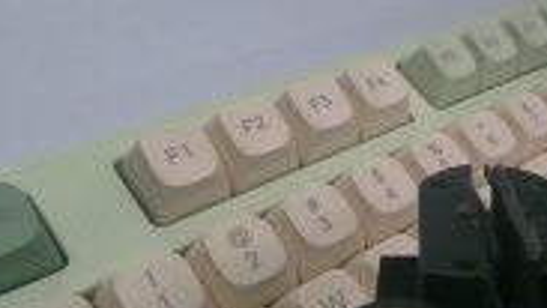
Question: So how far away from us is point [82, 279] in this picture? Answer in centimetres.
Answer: 13.4

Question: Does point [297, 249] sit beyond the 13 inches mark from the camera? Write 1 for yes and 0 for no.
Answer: 0

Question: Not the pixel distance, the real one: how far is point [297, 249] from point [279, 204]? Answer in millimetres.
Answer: 11

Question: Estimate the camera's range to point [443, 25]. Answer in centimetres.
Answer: 26.8

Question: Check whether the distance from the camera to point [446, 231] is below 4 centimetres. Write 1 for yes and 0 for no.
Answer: 0

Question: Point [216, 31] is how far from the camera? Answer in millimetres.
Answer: 243

